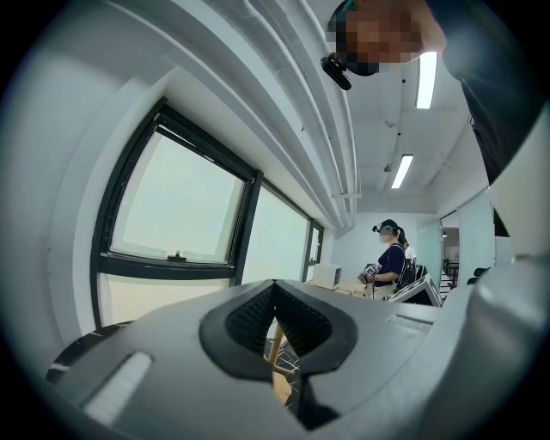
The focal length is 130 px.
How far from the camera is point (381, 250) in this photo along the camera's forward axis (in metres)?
3.11

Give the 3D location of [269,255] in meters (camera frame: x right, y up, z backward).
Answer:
(-0.060, -0.437, -1.452)

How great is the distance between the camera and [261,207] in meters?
1.32

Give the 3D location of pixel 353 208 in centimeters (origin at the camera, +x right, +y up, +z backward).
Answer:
(151.6, 17.9, -226.5)

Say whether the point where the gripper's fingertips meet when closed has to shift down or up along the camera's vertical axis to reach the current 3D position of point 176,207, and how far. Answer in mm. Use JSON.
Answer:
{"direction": "up", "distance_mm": 116}

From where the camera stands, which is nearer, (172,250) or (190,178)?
(172,250)

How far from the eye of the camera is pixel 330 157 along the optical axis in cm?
109.6

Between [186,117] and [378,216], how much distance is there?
4784 mm

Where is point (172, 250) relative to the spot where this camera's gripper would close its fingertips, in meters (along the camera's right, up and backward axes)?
(-0.639, -0.150, -0.557)

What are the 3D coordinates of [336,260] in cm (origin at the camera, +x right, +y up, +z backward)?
(188.0, -131.6, -362.5)

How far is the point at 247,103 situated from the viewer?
0.66 meters

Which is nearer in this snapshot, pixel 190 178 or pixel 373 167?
pixel 190 178

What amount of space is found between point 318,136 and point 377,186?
3881mm

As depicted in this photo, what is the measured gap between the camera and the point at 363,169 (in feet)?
9.66

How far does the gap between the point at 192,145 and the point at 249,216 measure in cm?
66.4

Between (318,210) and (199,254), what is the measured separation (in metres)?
1.76

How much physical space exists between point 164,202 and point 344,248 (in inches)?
166.23

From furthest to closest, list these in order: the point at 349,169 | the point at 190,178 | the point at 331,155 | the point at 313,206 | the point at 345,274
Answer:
the point at 345,274 > the point at 313,206 > the point at 349,169 > the point at 331,155 > the point at 190,178

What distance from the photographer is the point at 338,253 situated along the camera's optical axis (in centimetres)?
367.5

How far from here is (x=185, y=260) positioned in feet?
2.33

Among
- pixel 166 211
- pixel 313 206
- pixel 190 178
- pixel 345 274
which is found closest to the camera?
pixel 166 211

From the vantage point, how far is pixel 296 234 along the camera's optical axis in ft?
6.79

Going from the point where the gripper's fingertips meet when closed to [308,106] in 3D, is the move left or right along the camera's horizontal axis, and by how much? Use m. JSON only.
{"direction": "right", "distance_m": 0.202}

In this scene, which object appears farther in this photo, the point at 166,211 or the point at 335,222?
the point at 335,222

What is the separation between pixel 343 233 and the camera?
379.7 centimetres

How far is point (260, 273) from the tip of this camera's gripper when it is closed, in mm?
1342

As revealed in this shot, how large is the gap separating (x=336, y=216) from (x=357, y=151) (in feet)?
5.09
